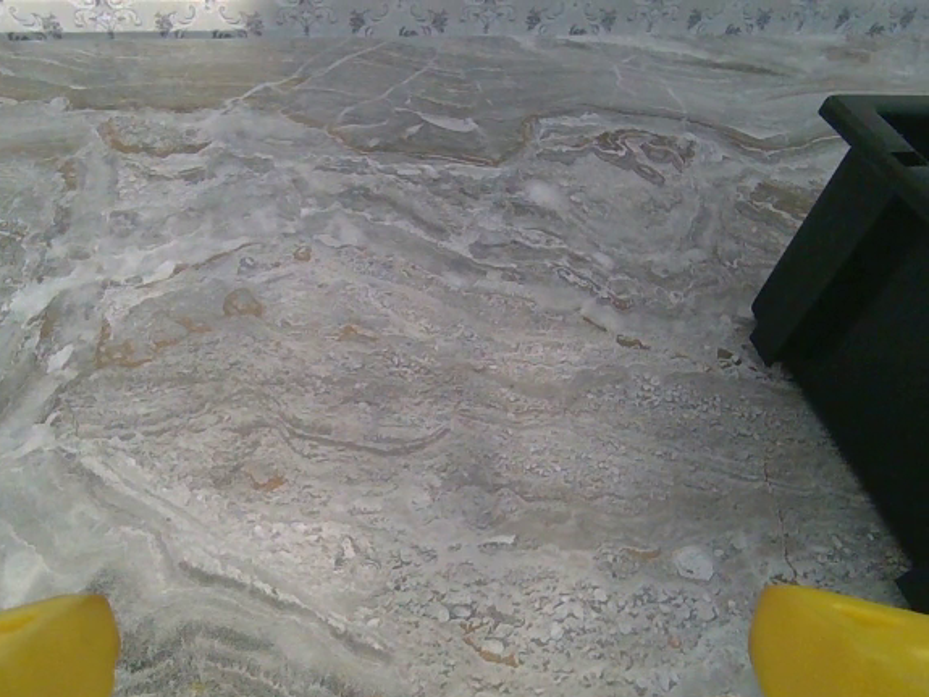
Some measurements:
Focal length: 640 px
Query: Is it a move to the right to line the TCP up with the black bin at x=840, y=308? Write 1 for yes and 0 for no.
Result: 1
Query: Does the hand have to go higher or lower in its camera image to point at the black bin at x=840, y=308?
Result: up
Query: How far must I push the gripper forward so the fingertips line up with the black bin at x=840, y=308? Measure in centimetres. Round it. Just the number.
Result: 12
